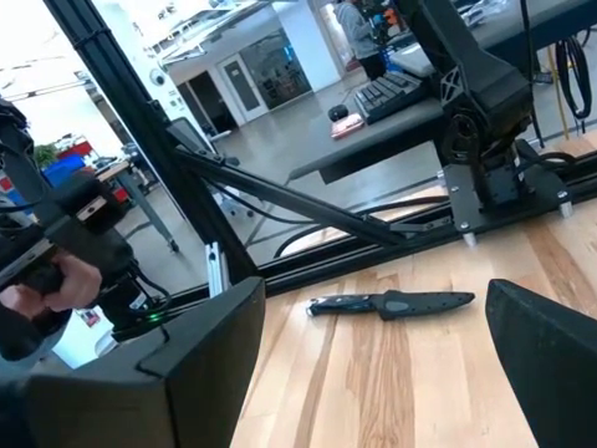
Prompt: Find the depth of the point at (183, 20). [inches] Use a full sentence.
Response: The point at (183, 20) appears at a camera distance of 160.0in.

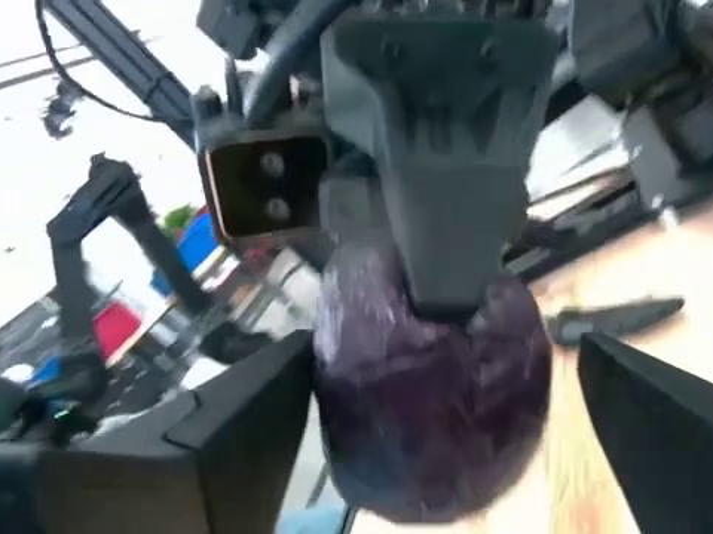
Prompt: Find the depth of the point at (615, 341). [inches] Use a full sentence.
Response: The point at (615, 341) appears at a camera distance of 3.7in.

